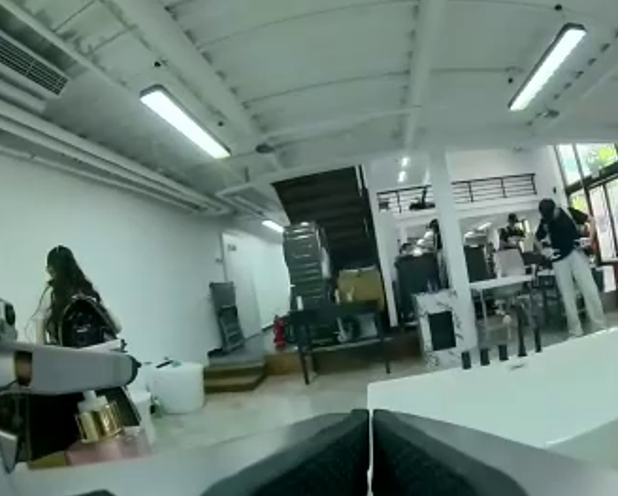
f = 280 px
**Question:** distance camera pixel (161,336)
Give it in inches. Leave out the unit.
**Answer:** 134.1

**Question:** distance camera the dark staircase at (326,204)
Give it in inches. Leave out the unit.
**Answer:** 180.8

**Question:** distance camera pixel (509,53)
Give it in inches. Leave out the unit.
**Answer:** 76.0

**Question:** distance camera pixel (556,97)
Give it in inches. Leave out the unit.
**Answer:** 95.0

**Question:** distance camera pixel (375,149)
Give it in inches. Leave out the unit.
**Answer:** 143.6

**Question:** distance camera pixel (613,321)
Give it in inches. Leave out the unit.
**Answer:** 88.4

